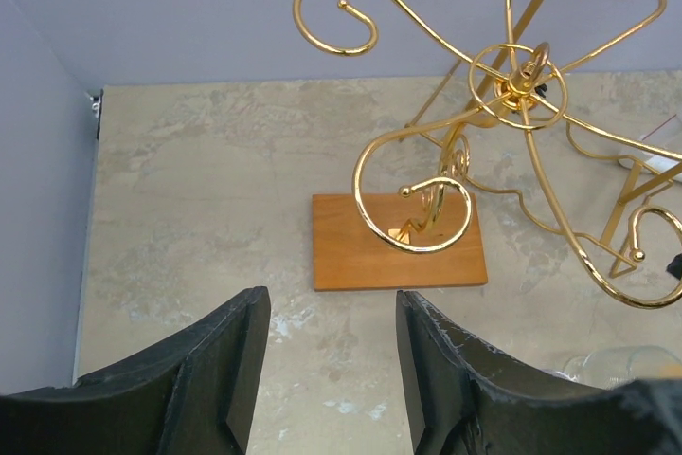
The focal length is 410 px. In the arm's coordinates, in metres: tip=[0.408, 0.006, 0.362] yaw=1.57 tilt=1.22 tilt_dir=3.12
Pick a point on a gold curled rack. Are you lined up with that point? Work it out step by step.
Gold curled rack: pixel (515, 84)
Going straight down, the gripper lands at: (320, 361)
Error right in the picture ~ 0.097 m
Error up in the picture ~ 0.122 m
Picture right, in the arm's axes = (cos(yaw), sin(yaw)) = (cos(1.57), sin(1.57)) = (0.001, 1.000)
Picture up, in the arm's axes = (-sin(yaw), cos(yaw)) = (-1.000, 0.001)
Move = error right * picture right + error up * picture up = 0.097 * (0.001, 1.000) + 0.122 * (-1.000, 0.001) = (-0.122, 0.097) m
Goal = tip + move = (0.408, 0.006) + (-0.122, 0.097) = (0.286, 0.103) m
Distance to move = sqrt((-0.122)**2 + 0.097**2) = 0.156 m
Lined up (within 0.02 m)? 0.156 >= 0.02, so no
